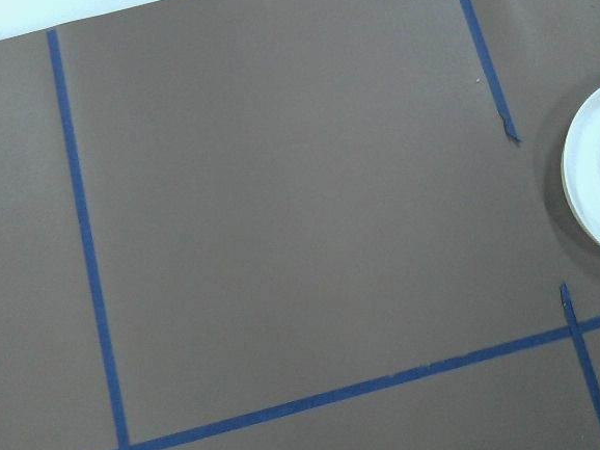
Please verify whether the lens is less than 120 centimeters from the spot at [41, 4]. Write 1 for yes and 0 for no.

1

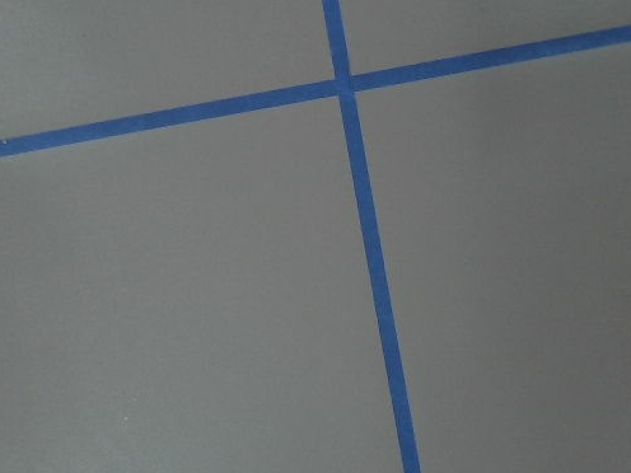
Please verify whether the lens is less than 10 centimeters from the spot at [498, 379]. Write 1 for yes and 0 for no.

0

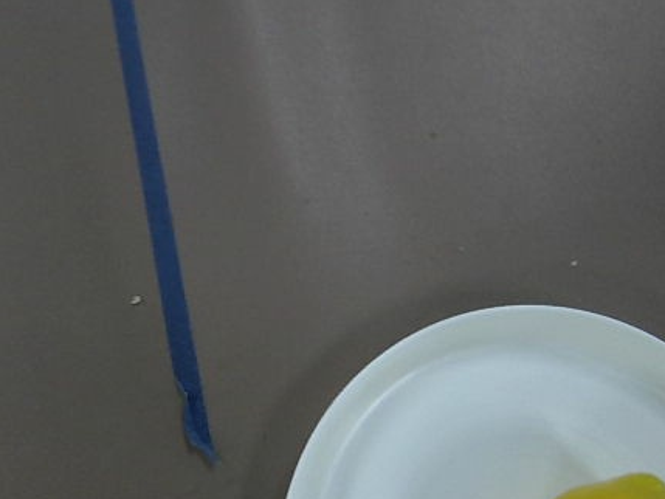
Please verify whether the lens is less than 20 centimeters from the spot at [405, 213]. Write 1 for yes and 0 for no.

0

